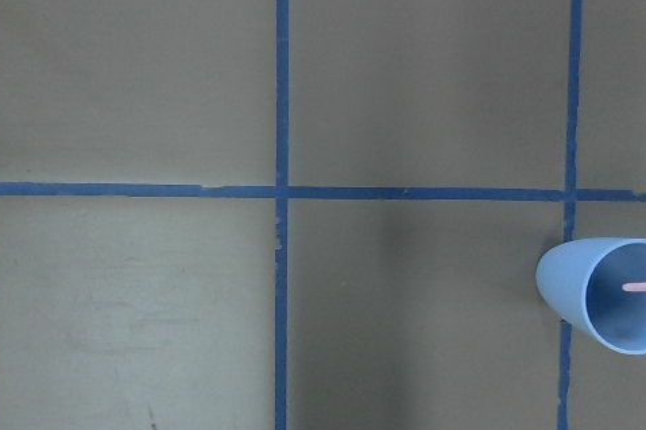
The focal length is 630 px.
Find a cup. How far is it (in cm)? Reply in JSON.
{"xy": [581, 274], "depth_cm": 43.5}
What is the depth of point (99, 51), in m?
0.489
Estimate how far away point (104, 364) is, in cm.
50.5
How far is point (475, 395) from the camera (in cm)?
52.9
